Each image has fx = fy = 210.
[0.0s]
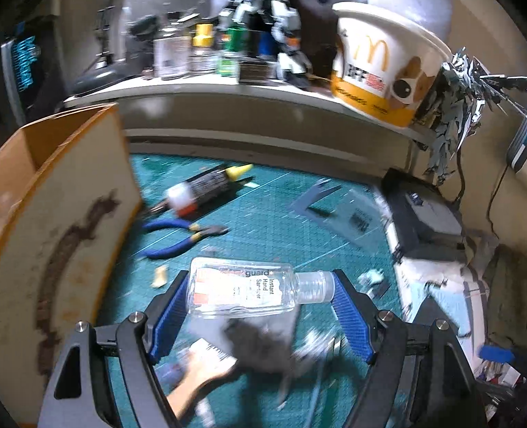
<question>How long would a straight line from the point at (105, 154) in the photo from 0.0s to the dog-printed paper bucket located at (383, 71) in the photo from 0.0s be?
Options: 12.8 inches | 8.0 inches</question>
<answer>12.8 inches</answer>
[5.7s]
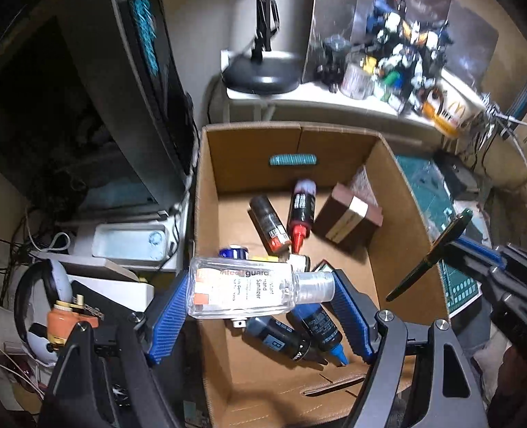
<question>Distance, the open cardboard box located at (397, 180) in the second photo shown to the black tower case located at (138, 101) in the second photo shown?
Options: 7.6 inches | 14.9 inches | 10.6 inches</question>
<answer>14.9 inches</answer>
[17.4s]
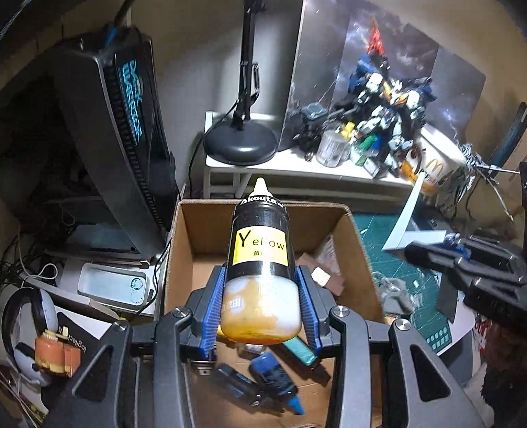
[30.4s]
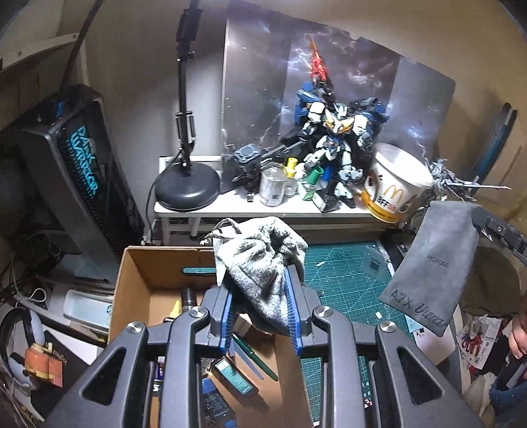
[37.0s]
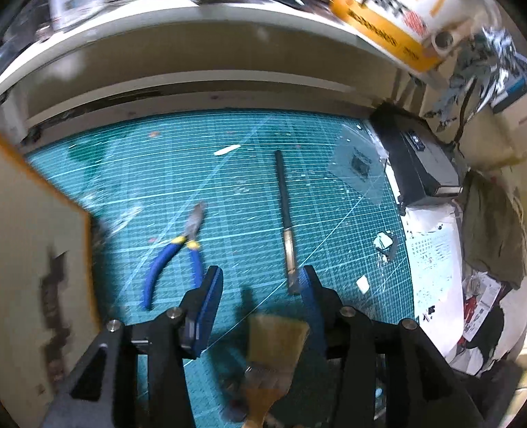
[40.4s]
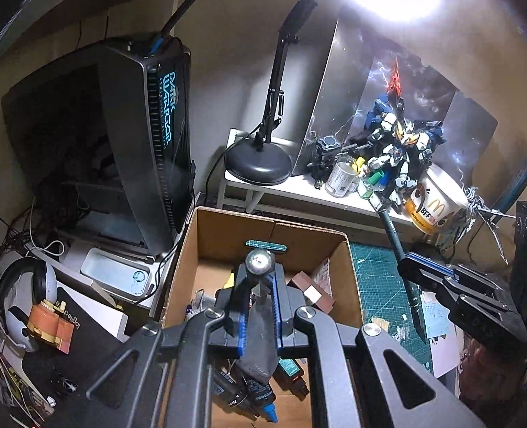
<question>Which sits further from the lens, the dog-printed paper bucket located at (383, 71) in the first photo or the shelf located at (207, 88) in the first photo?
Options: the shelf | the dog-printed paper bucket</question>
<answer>the shelf</answer>
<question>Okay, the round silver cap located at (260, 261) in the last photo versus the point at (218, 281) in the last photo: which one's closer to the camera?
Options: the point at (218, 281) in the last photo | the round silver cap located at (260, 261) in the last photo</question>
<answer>the round silver cap located at (260, 261) in the last photo</answer>
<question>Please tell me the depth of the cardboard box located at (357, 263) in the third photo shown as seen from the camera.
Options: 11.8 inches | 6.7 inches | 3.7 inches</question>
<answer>11.8 inches</answer>
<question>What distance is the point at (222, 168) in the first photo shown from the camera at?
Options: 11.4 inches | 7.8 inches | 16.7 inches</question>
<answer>11.4 inches</answer>
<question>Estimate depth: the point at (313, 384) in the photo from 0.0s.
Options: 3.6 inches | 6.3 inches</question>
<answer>6.3 inches</answer>
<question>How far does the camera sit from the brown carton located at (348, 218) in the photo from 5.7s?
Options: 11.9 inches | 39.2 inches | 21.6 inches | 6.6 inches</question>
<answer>11.9 inches</answer>
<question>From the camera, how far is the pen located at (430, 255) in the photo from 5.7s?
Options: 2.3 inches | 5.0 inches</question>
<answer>5.0 inches</answer>
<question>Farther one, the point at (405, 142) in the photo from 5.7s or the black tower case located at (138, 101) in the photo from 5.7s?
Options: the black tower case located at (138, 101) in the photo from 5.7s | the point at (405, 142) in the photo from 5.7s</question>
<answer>the point at (405, 142) in the photo from 5.7s</answer>
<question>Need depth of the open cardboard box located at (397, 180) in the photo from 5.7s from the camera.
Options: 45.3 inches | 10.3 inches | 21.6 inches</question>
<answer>10.3 inches</answer>
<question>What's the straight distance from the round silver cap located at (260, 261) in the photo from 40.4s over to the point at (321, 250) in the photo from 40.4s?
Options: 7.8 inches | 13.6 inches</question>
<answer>13.6 inches</answer>
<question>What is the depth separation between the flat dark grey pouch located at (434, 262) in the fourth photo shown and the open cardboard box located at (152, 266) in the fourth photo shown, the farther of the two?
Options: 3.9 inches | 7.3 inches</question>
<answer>7.3 inches</answer>
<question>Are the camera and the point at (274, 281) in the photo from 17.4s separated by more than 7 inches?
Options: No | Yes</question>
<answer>No</answer>
